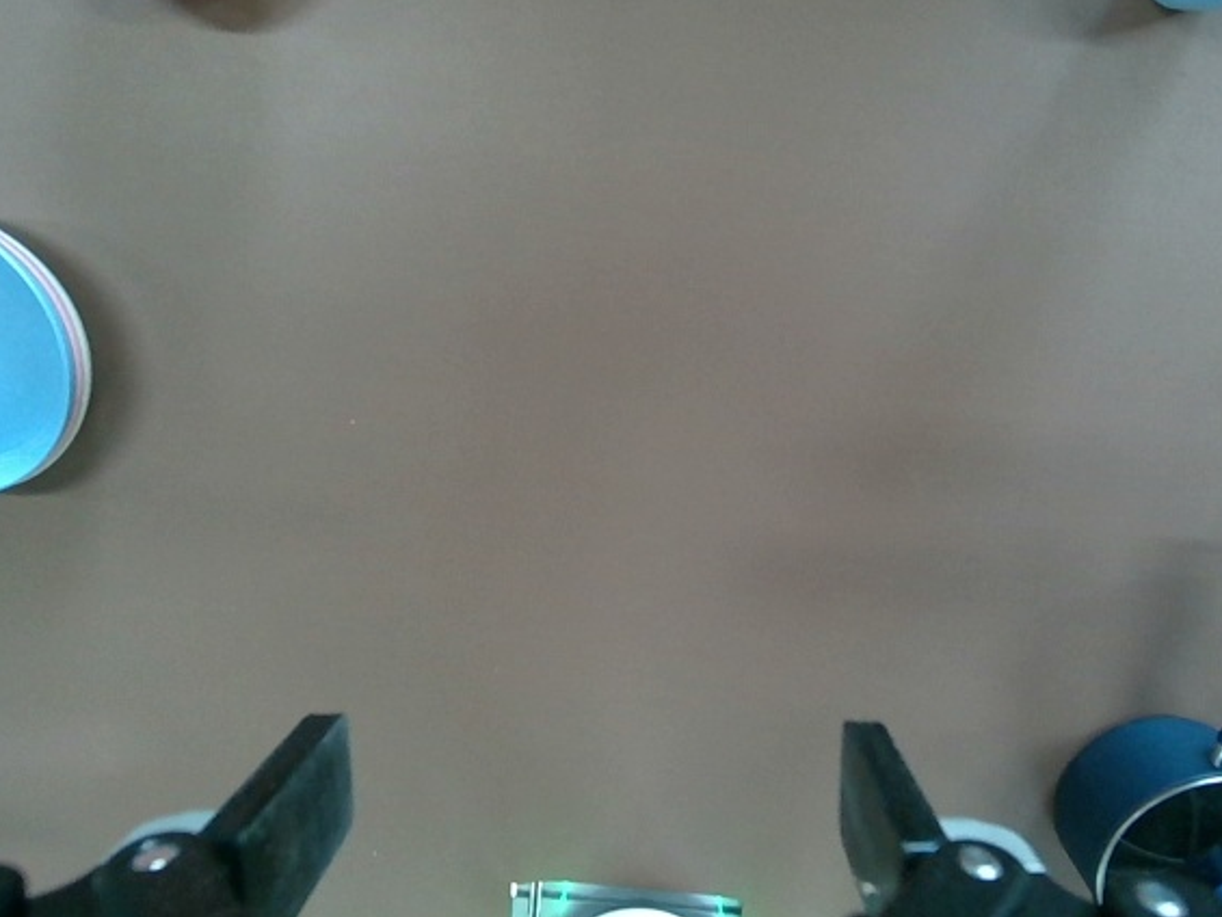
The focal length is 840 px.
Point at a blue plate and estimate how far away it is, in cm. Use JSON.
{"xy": [20, 329], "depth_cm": 57.9}
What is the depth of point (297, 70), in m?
0.551
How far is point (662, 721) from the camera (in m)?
0.664
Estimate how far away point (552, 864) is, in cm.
70.1
